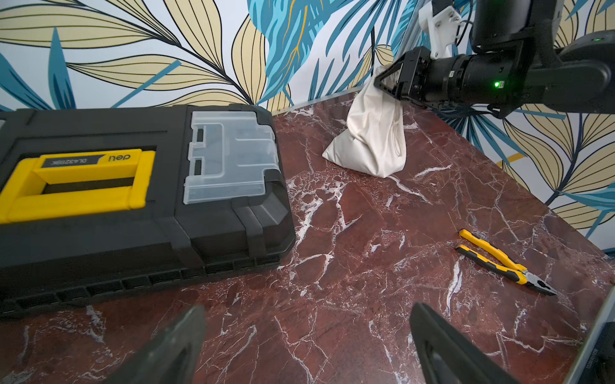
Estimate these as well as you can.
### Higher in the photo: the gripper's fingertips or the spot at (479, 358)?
The gripper's fingertips

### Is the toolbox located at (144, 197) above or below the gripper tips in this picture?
Above

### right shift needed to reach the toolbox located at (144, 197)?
No

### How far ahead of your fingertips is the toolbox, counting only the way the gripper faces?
About 12.3 centimetres

